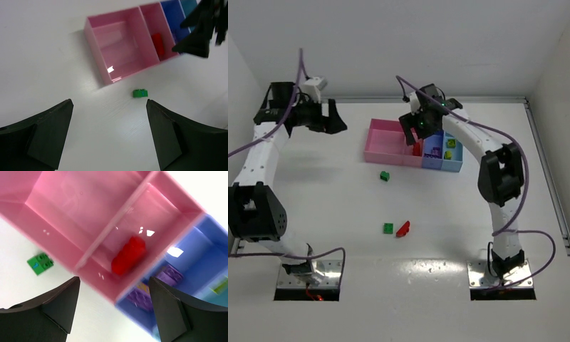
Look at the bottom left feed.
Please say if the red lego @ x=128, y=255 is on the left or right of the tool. right
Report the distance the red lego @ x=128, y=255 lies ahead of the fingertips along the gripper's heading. about 6 cm
